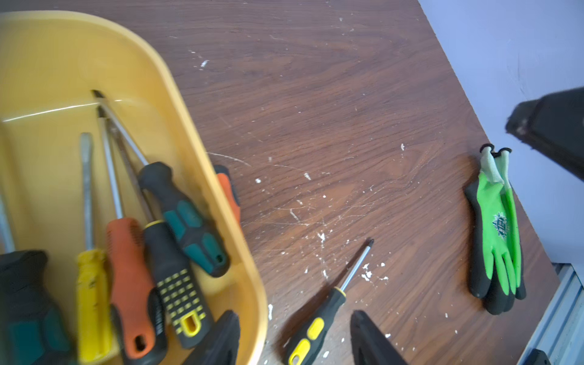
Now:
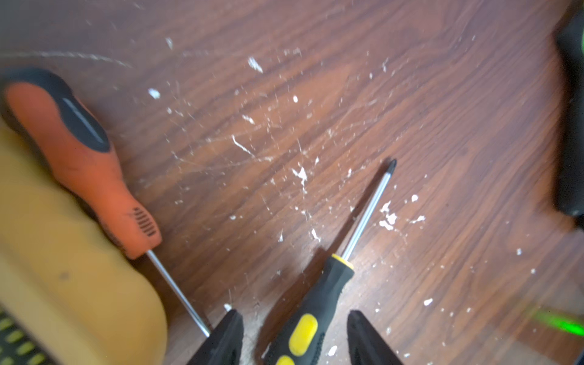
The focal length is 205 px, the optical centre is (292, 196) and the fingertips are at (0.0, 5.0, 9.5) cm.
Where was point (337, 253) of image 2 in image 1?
[337, 287]
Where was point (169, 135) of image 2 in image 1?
[260, 202]
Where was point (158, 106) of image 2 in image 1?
[258, 187]
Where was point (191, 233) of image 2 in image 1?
[260, 256]
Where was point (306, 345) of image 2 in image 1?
[316, 335]
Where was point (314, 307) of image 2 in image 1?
[322, 315]
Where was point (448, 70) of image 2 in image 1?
[405, 196]
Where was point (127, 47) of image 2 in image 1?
[251, 157]
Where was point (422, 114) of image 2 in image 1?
[389, 217]
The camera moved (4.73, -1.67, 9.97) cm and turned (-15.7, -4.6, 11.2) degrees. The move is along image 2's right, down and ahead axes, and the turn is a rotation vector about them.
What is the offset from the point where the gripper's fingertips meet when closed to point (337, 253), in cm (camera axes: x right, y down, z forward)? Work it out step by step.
Match in image 1: (337, 287)
Lens distortion: small, but non-square pixels can throw off triangulation
Estimated depth ≈ 13.4 cm
Right of the camera ≈ 3.0 cm
Down from the camera ≈ 3.5 cm
Offset = (right, down, depth) - fingertips = (3.0, 3.5, 13.4) - (0.0, 5.0, 9.5) = (3.0, -1.5, 3.9) cm
Is that point where the fingertips would close? no
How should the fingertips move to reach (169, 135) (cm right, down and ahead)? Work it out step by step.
Match in image 1: (260, 202)
Lens distortion: small
Corrected for the turn = (260, 202) rotated by (15.7, 4.6, -11.2) degrees = (272, 150)
Disparity in x = 272 - 169 = 103 px
Pixels from centre = 272 - 292 = -20 px
Depth = (focal length * move right - pixels from centre * move ahead) / disparity = (205 * 4.73 - (-20) * 9.97) / 103 = (969.65 - (-199.4)) / 103 = 1169.05 / 103 = 11.3 cm
Right of the camera ≈ -6.7 cm
Down from the camera ≈ -3.2 cm
Offset = (right, down, depth) - fingertips = (-6.7, -3.2, 11.3) - (0.0, 5.0, 9.5) = (-6.7, -8.2, 1.8) cm
Is that point where the fingertips would close? no
